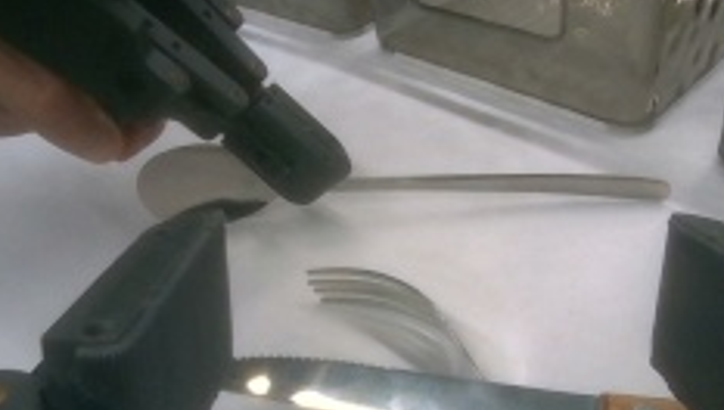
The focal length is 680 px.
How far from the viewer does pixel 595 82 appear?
25.6 centimetres

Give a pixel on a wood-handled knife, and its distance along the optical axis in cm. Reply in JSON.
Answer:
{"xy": [424, 399], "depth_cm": 16.5}

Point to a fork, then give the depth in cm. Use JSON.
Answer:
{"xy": [377, 296], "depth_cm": 21.6}

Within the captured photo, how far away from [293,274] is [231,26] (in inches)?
3.55

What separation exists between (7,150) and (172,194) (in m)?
0.14

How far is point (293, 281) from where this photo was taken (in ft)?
0.75

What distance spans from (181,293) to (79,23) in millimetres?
139

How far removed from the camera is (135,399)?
0.07 meters

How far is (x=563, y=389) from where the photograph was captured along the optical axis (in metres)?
0.18

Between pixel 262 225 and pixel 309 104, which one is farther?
pixel 309 104

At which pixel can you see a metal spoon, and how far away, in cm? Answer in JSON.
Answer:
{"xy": [501, 187], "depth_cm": 24.8}

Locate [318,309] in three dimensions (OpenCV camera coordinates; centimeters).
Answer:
(-1.4, 3.3, 21.7)

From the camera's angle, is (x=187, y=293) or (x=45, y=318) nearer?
(x=187, y=293)

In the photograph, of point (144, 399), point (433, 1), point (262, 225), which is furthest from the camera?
point (433, 1)

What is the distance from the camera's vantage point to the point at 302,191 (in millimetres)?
236

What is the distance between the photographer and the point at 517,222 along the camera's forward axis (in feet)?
0.77

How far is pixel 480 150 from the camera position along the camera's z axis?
269mm

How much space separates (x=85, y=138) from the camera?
220 millimetres

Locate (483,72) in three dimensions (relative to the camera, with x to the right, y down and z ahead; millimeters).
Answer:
(54, -59, 299)

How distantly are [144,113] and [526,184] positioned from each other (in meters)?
0.13
